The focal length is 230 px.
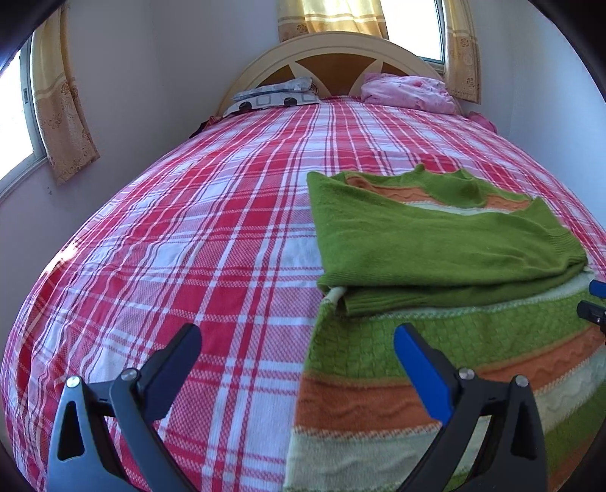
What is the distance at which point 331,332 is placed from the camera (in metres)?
0.149

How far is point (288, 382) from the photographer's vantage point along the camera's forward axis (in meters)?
0.136

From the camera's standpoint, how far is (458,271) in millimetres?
156

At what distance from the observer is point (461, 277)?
15.2 centimetres

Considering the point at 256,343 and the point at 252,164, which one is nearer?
the point at 256,343

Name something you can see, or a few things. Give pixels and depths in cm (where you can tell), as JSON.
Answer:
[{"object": "grey patterned pillow", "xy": [276, 94], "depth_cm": 114.8}, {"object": "headboard", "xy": [333, 49]}]

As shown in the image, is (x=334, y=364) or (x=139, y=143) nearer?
(x=334, y=364)

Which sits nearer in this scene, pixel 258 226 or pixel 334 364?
pixel 334 364

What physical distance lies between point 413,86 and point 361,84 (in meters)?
0.444

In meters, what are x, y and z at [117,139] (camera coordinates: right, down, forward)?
(-1.159, -0.771, 1.026)

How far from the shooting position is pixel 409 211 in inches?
8.98

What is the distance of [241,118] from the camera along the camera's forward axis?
102.1 cm

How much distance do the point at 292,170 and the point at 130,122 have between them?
157.0 cm

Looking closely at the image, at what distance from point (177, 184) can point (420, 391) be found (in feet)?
1.674

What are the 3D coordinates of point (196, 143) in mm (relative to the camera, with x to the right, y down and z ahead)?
(-373, -428, 737)

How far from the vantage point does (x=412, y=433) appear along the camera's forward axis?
0.093 metres

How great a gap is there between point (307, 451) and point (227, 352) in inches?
3.59

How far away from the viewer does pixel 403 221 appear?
0.214 metres
